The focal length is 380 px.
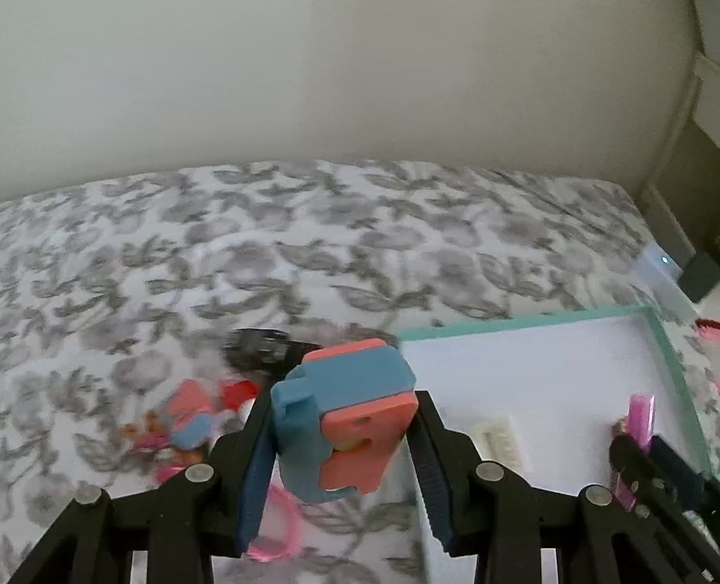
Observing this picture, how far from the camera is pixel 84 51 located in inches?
14.34

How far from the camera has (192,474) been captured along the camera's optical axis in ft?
0.242

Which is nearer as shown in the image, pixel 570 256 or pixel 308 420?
pixel 308 420

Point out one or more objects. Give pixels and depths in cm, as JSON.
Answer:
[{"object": "floral bedspread", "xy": [108, 276], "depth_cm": 38.4}]

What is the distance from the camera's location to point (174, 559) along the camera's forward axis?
50 millimetres

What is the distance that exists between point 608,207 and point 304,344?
19.10 inches

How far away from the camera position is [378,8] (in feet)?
1.225

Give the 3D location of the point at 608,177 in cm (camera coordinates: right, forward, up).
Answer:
(43.5, 53.6, 20.3)

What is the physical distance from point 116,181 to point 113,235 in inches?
5.79

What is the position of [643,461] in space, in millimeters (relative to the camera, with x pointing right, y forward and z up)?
(139, 131, -80)

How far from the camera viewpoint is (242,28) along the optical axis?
386 millimetres

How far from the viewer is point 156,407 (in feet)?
0.956

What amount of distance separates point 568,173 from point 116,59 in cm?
72.7

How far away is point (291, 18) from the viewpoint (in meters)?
0.381

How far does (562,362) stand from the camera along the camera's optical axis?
31.7 centimetres

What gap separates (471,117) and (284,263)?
1.122 feet

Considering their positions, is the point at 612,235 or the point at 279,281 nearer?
the point at 279,281

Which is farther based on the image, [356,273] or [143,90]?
[143,90]
